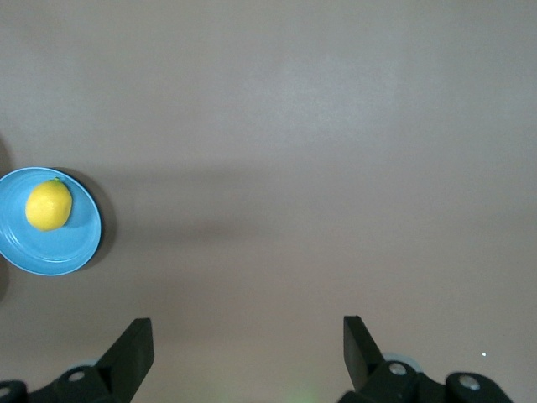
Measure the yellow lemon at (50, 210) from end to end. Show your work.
Real size ≈ 7.9 cm
Edges: (41, 183), (56, 228)
Apparent size = sqrt((56 - 41)^2 + (228 - 183)^2) = 47 px
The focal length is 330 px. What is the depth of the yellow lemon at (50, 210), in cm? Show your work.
Distance = focal length * real size / apparent size = 330 * 7.9 / 47 = 55.5 cm
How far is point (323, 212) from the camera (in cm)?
60.0
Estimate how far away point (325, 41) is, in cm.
53.8
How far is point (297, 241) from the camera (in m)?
0.610
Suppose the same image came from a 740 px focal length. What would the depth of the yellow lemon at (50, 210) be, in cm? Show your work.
Distance = focal length * real size / apparent size = 740 * 7.9 / 47 = 124.4 cm
